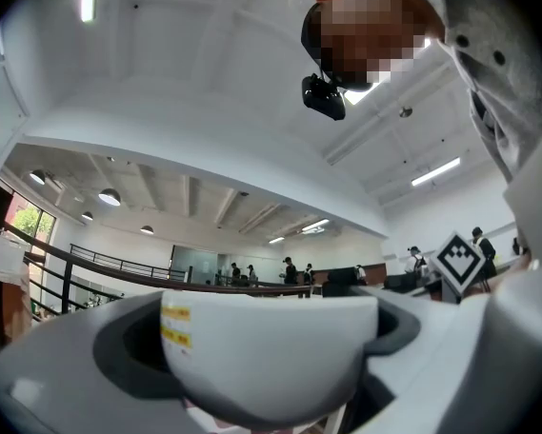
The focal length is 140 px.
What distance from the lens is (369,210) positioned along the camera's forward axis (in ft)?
10.902

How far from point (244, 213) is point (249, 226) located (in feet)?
2.087

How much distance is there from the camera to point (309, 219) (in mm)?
5099

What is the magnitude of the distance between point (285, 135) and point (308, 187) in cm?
106.1

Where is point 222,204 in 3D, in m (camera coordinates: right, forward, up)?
(-1.661, 4.755, 0.446)

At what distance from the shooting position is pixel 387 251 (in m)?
3.680

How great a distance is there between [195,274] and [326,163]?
5292mm

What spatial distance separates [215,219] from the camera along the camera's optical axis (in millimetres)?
5465

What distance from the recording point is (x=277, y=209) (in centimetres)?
465.0

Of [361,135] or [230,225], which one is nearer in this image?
[361,135]

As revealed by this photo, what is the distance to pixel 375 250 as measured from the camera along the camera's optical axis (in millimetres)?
4042

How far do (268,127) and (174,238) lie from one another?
4.721 metres

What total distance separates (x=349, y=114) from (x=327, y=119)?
406mm

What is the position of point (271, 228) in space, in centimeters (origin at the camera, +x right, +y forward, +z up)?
(4.2, 601.4, -50.1)

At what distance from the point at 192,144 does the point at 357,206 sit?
3331 millimetres

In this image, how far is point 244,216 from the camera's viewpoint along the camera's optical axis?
5.432 metres

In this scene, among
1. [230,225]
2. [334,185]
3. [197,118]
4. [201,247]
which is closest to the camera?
[197,118]

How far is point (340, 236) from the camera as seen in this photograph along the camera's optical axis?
5040 millimetres

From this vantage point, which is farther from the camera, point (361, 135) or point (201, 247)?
point (201, 247)

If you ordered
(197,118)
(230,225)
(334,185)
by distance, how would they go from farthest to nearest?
1. (230,225)
2. (334,185)
3. (197,118)

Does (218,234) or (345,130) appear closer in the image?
(345,130)

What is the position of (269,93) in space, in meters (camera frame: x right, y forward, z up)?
(-0.009, 1.881, 1.956)

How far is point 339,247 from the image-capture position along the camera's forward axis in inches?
192.08
